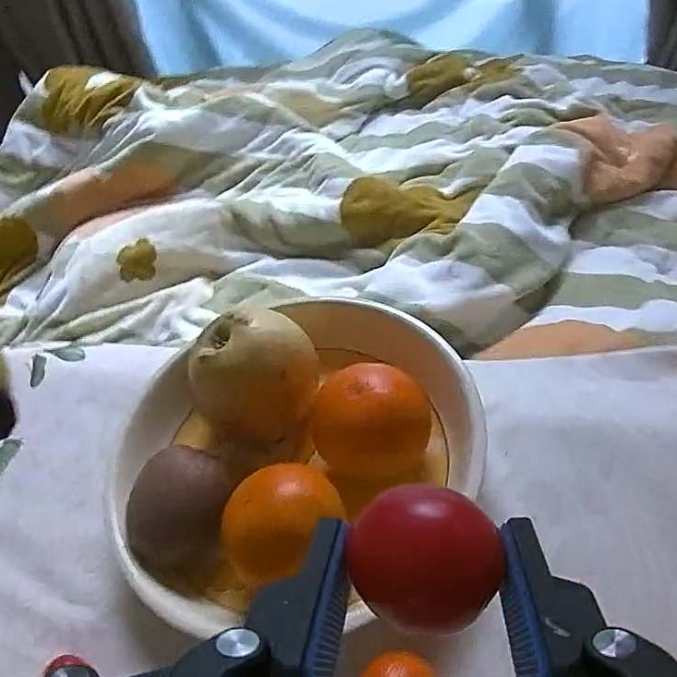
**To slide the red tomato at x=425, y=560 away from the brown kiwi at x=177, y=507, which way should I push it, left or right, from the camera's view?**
right

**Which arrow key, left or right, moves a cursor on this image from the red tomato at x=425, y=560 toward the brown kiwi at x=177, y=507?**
left

